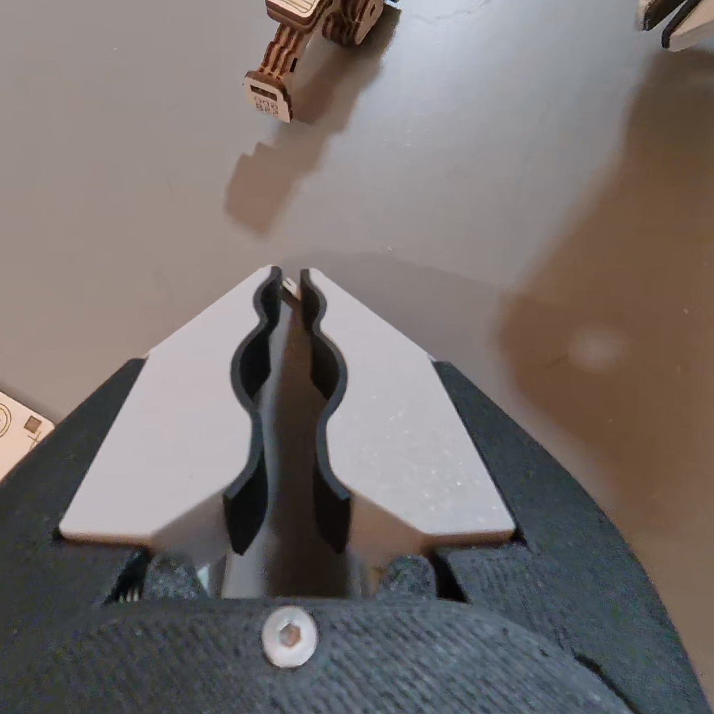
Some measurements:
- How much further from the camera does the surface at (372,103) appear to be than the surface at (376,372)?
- Relative to the camera, the surface at (372,103) is deeper than the surface at (376,372) by 7 cm.
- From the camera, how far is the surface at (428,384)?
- The range from the camera to the surface at (428,384) is 9 cm.
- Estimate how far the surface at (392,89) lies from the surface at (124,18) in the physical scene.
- As the crow flies, the surface at (124,18) to the surface at (392,89) is 11 cm.
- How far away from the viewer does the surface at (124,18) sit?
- From where the picture was taken, the surface at (124,18) is about 16 cm away.
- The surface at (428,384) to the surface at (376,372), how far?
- The actual distance between the surface at (428,384) and the surface at (376,372) is close to 1 cm.
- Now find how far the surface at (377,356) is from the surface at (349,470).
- distance from the surface at (349,470) to the surface at (377,356) is roughly 3 cm
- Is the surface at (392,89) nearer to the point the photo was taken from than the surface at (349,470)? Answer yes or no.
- no
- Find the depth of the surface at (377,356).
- From the viewpoint of this photo, the surface at (377,356) is 10 cm away.
